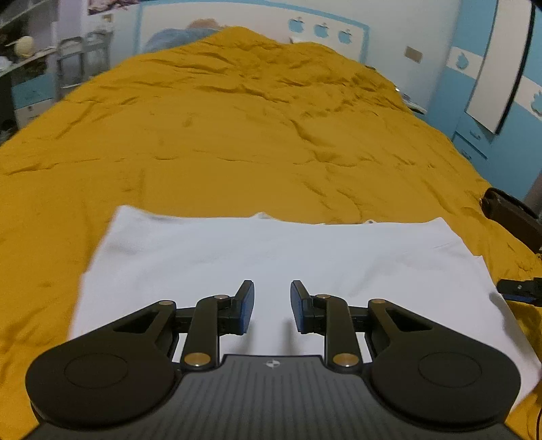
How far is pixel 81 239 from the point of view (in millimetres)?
229

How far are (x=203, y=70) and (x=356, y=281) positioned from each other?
3.291ft

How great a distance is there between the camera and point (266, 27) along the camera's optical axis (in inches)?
48.52

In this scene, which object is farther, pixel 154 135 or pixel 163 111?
pixel 163 111

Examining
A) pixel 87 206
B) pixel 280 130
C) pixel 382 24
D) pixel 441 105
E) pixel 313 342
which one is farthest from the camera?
pixel 441 105

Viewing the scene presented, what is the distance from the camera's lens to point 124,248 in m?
0.228

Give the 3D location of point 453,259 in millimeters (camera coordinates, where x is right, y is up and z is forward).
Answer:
(265, -49, 294)

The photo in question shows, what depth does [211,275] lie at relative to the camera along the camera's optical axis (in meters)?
0.231

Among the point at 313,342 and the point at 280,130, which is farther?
the point at 280,130

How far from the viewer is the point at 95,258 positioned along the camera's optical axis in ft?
0.697

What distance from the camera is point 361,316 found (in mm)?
92

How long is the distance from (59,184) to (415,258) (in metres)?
0.527

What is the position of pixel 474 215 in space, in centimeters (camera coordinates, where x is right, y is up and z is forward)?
(41.1, 2.0, 38.7)

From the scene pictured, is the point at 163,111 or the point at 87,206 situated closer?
the point at 87,206

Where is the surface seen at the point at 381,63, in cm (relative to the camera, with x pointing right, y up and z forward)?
(83.0, 122.1, 146.4)

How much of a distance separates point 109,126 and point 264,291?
506 millimetres

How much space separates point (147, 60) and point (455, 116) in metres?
2.060

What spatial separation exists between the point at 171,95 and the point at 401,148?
2.219ft

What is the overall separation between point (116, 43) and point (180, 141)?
1.549 m

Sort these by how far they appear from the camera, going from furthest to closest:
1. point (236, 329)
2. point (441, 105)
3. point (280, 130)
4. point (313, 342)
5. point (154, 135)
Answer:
point (441, 105) → point (280, 130) → point (154, 135) → point (313, 342) → point (236, 329)

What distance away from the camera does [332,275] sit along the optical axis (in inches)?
9.99

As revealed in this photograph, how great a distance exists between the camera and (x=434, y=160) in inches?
22.34

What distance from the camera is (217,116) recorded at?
543 mm
